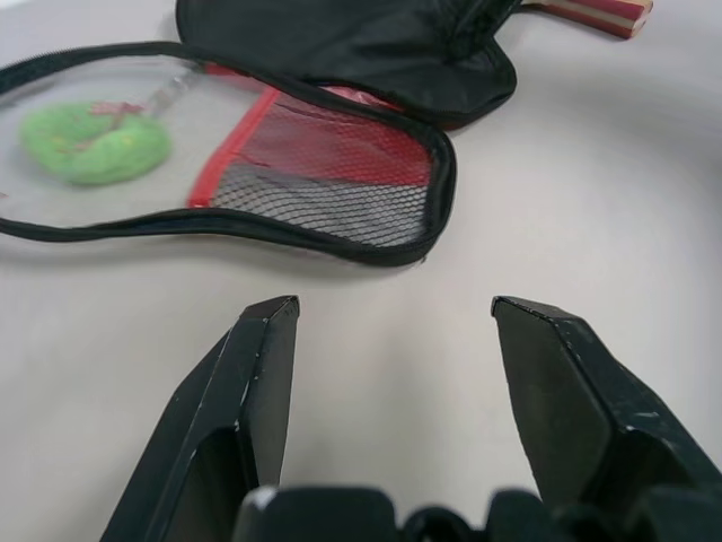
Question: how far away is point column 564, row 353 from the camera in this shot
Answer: 72 millimeters

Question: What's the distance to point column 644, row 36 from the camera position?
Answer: 387 millimeters

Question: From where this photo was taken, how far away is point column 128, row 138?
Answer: 247 millimeters

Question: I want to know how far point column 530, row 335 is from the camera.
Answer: 85 millimeters

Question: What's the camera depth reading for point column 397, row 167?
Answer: 249 millimeters

